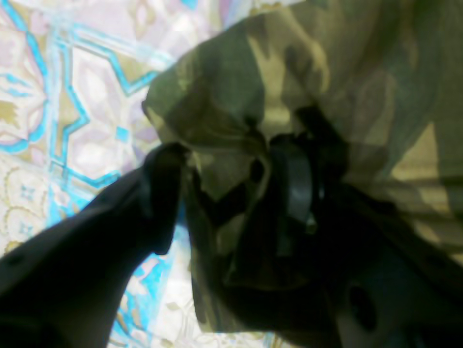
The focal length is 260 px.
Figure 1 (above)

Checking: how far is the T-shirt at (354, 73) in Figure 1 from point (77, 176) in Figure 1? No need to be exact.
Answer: 152 mm
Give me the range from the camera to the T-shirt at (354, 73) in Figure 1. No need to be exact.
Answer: 92 mm
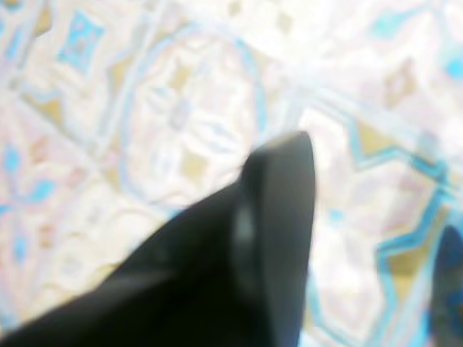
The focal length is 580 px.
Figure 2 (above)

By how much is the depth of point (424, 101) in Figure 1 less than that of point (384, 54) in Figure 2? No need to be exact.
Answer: 129 mm
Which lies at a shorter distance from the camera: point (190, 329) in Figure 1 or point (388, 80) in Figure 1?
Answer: Point (388, 80) in Figure 1
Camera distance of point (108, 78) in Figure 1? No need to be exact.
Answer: 130 mm
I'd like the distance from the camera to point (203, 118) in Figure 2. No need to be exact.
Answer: 277 mm
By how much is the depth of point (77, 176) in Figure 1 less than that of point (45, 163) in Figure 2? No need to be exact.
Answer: 195 mm
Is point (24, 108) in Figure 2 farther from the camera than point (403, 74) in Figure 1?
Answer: Yep
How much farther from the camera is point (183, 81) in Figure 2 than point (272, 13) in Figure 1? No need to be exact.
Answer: 190 mm
